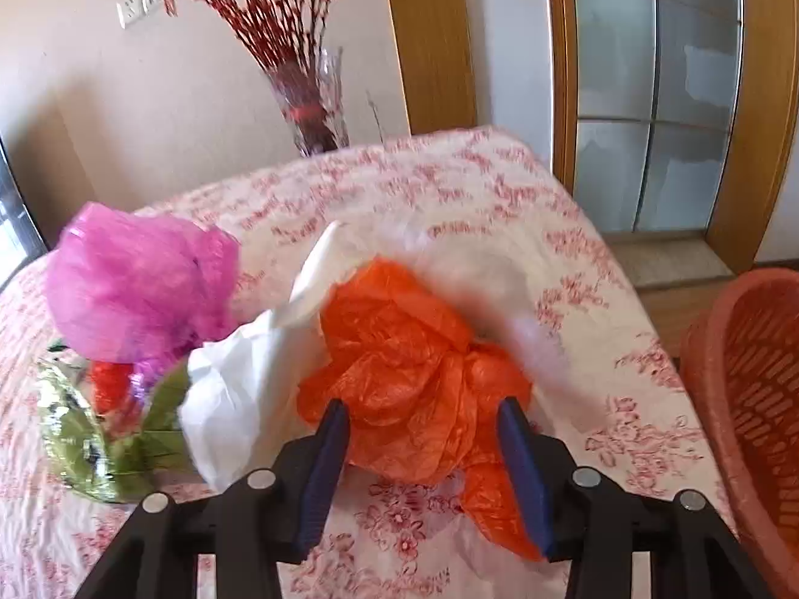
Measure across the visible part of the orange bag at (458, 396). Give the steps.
True span ≈ 6.0 cm
Edges: (390, 478), (499, 348)
Apparent span = √((499 - 390)² + (478 - 348)²) = 170 px
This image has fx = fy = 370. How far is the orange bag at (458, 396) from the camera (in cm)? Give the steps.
Depth = focal length × true span / apparent span = 370 × 6.0 / 170 = 13.1 cm
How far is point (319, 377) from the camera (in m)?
0.124
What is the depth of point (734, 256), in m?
1.227
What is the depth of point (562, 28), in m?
0.627
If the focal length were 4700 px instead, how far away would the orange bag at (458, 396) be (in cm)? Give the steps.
Depth = focal length × true span / apparent span = 4700 × 6.0 / 170 = 165.9 cm
